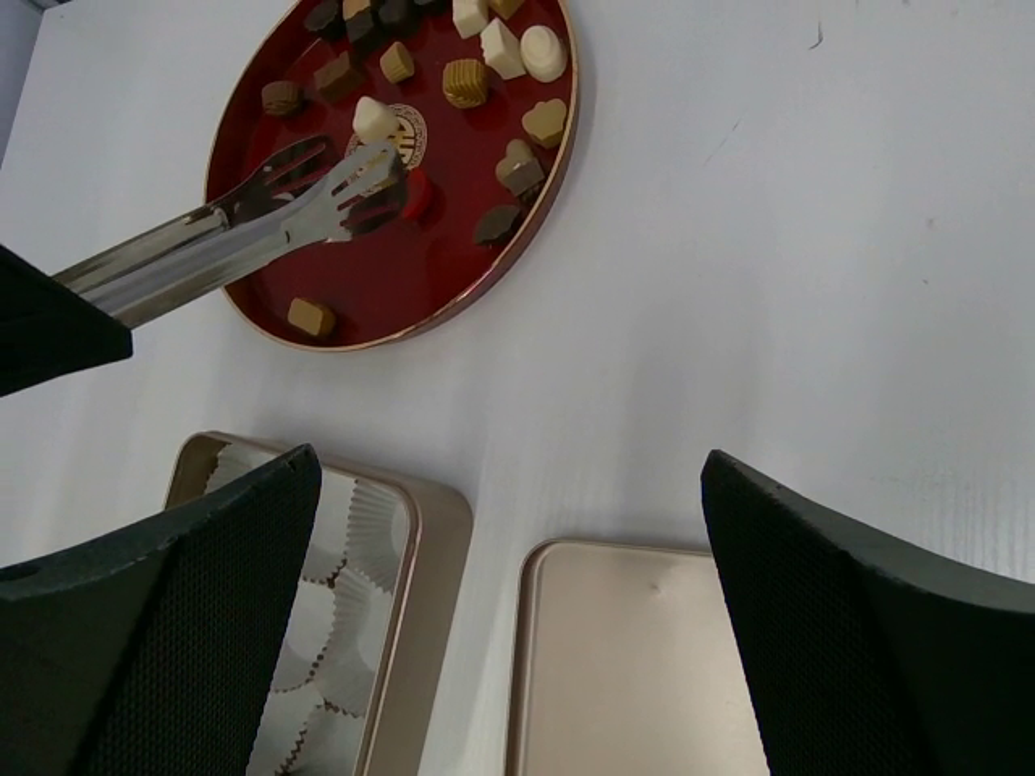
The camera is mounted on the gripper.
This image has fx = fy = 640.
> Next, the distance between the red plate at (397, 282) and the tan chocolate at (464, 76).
5.3 inches
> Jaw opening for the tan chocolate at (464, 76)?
1.1 inches
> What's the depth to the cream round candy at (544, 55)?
15.2 inches
